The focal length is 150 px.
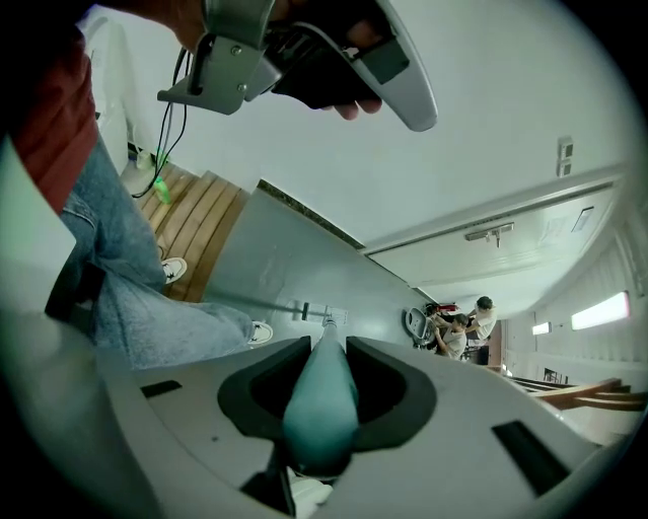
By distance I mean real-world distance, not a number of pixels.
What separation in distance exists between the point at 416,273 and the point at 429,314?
1863 mm

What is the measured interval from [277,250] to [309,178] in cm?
54.0

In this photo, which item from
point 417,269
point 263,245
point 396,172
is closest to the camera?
point 396,172

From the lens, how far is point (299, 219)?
1259 millimetres

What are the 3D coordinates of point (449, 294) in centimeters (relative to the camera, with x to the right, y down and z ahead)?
(249.4, 68.3, 248.7)

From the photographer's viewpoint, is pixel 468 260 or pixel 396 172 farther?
pixel 468 260

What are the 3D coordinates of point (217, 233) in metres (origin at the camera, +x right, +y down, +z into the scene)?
(-0.747, -0.185, 0.953)

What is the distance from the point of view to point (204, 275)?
2.785 ft

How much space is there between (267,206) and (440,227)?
4.405 feet

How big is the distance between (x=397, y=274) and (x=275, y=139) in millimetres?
2078

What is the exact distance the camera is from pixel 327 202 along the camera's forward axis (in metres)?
1.104

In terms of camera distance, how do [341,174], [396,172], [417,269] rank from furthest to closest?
[417,269], [341,174], [396,172]

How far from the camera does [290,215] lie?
1.211 metres

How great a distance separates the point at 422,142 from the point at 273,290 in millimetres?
1204

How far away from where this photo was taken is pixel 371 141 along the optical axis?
635 mm

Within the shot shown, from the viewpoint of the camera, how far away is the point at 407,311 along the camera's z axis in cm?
218.2

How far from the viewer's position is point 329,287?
4.255ft

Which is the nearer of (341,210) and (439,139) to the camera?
(439,139)

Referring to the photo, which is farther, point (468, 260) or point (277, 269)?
point (468, 260)

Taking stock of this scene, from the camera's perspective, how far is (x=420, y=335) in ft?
7.299

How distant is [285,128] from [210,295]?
0.991m

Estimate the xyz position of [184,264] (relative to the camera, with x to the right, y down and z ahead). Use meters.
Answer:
(-0.865, 0.023, 0.761)

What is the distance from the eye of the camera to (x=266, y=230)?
1.054 meters
